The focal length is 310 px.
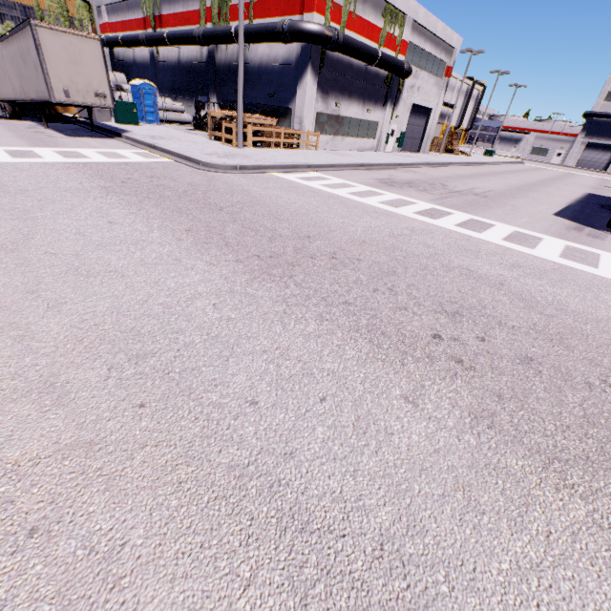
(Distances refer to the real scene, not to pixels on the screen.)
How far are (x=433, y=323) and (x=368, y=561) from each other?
322 cm

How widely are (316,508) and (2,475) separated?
216cm

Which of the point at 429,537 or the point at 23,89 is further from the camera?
the point at 23,89

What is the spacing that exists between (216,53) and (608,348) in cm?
3280

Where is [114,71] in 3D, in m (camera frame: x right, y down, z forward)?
(-24.02, -29.42, 38.34)

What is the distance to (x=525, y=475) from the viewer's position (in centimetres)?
256

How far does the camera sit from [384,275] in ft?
18.6

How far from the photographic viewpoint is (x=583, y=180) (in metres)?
33.4

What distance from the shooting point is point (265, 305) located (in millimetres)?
4289

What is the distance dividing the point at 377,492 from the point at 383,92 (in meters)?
32.7

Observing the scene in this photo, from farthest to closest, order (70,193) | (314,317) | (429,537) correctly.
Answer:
(70,193), (314,317), (429,537)

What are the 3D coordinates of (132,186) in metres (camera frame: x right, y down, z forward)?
(-4.96, -3.40, 8.75)

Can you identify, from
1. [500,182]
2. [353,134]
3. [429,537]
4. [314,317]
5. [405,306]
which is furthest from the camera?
[353,134]

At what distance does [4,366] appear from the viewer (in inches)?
113

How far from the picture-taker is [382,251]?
673 centimetres

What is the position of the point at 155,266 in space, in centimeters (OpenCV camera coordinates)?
(-239, -62, 486)

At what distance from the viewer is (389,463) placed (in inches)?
98.6

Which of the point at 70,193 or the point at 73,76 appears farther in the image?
the point at 73,76

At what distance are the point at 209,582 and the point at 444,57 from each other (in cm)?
4331

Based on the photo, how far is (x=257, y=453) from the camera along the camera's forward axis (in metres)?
2.44

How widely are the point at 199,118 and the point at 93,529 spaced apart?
29.5m

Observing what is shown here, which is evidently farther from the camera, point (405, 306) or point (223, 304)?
point (405, 306)

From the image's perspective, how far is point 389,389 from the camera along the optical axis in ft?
10.5
